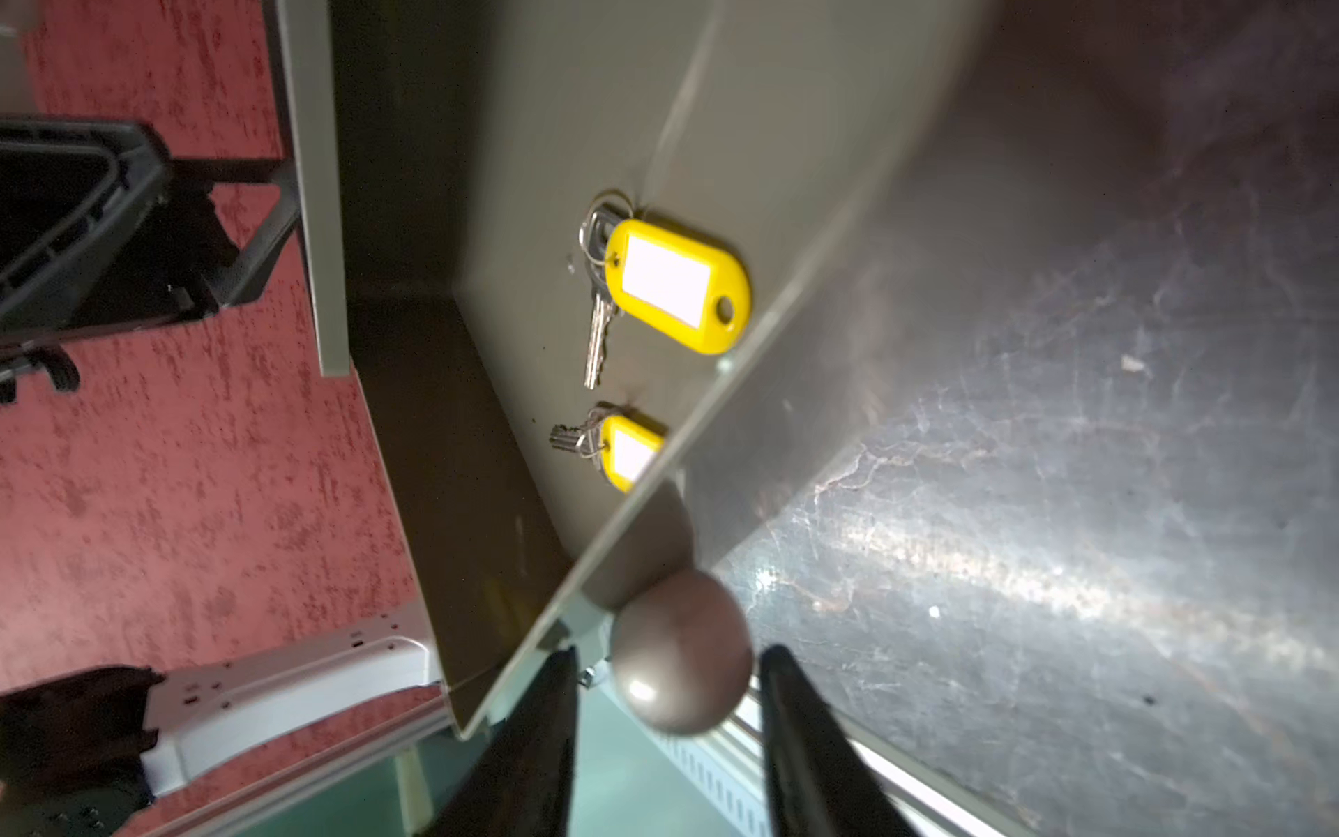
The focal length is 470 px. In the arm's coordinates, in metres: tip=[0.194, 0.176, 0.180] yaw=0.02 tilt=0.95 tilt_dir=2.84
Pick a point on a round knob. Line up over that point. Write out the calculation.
Round knob: pixel (681, 653)
Going straight down, the gripper lands at: (998, 488)
Error right in the picture ≈ 0.011 m, after correcting for the viewing angle (in raw pixels, the point is left of the landing spot)
Error up in the picture ≈ 0.014 m, after correcting for the viewing angle (in raw pixels, the point is below the landing spot)
Picture right, in the arm's axes = (cos(yaw), sin(yaw)) = (cos(0.02), sin(0.02)) = (1.000, 0.020)
Picture up, in the arm's axes = (-sin(yaw), cos(yaw)) = (-0.020, 1.000)
Move = error right * picture right + error up * picture up = 0.011 * (1.000, 0.020) + 0.014 * (-0.020, 1.000) = (0.011, 0.014) m
Target = tip + move = (0.194, 0.176) + (0.011, 0.014) = (0.205, 0.190) m
Distance to move = sqrt(0.011^2 + 0.014^2) = 0.018 m
Lined up already (within 0.02 m)? 0.018 < 0.02, so yes
